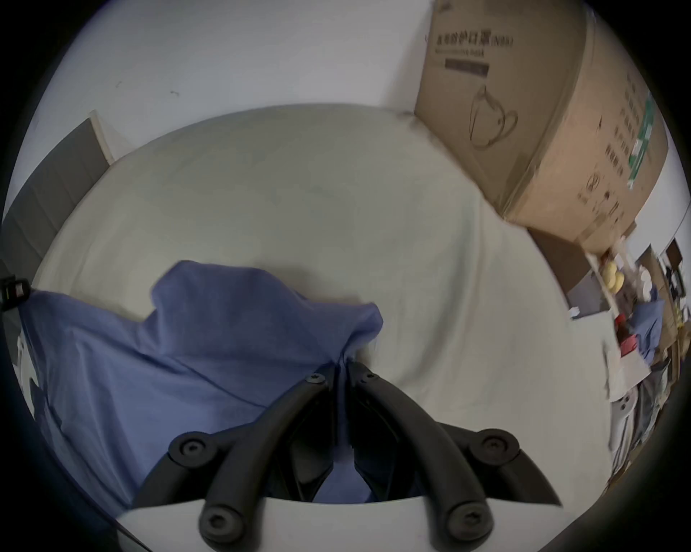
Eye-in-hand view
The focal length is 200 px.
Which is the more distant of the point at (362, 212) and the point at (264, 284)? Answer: the point at (362, 212)
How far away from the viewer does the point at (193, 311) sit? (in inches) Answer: about 5 inches
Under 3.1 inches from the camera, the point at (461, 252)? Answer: no
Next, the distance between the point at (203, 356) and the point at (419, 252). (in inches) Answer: about 8 inches
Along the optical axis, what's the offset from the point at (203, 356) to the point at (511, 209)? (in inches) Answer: about 4 inches
